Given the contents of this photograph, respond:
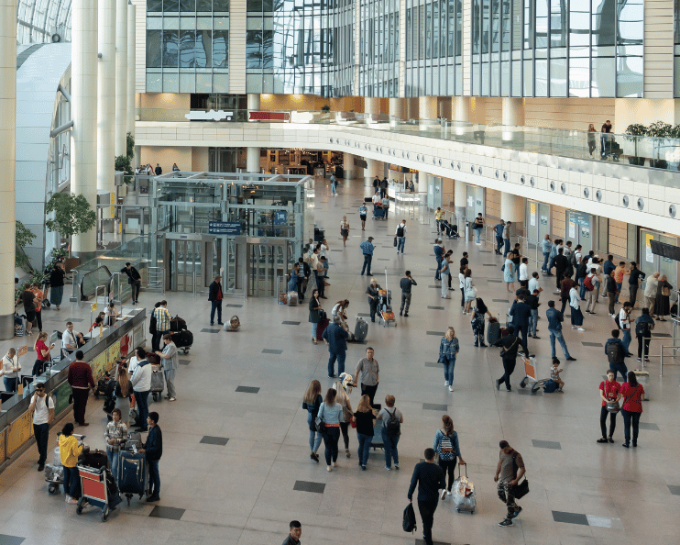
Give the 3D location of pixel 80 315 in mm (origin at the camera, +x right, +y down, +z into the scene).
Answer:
(-6750, 1112, 23647)

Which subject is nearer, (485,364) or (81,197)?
(485,364)

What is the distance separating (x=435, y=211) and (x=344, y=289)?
68.5 ft

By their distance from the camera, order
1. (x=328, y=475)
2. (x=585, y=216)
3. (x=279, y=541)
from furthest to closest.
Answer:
(x=585, y=216), (x=328, y=475), (x=279, y=541)

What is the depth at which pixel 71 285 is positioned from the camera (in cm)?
2703

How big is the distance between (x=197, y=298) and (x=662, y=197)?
43.0 feet

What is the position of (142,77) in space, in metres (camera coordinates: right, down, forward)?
(-15.38, -15.19, 70.90)

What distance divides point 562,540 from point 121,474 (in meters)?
5.62

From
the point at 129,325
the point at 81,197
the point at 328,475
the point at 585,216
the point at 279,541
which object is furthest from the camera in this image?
the point at 585,216

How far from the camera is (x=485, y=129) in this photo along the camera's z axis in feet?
115

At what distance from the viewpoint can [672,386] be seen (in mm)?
17576

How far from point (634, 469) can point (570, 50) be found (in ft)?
76.7

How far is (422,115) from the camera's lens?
52181 mm

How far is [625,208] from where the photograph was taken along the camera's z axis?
2392cm

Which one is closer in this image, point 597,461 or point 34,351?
point 597,461

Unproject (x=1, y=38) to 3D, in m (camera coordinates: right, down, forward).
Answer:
(-7.88, -5.46, 21.35)

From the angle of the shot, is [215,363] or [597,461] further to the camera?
[215,363]

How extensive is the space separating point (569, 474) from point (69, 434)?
6946 mm

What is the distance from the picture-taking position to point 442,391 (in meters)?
17.0

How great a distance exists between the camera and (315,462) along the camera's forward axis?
1320 centimetres

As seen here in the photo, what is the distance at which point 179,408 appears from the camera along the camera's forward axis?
1572cm

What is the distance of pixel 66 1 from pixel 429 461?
4922 cm

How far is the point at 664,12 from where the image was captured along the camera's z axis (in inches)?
1171
